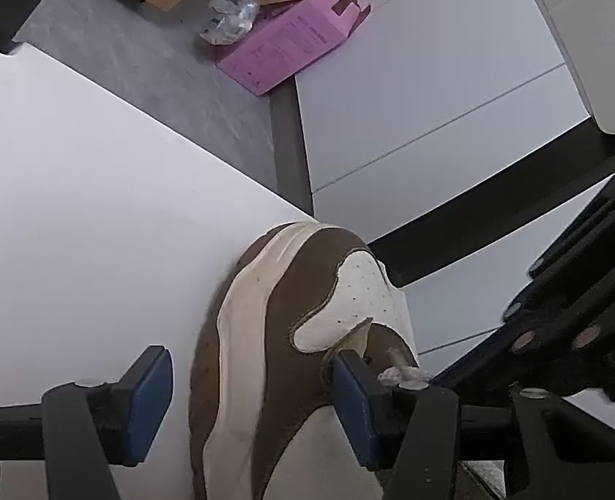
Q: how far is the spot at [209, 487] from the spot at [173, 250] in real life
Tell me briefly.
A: Around 10.2 centimetres.
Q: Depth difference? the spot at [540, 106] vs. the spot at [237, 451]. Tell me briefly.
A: Just about 58.0 centimetres.
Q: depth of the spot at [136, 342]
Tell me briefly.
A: Maybe 19.8 centimetres.
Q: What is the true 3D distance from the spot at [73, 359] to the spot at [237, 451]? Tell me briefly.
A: Best guess: 6.5 centimetres.
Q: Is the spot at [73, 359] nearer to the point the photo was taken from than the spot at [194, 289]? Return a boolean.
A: true
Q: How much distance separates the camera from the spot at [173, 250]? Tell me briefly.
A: The depth is 23.2 centimetres.
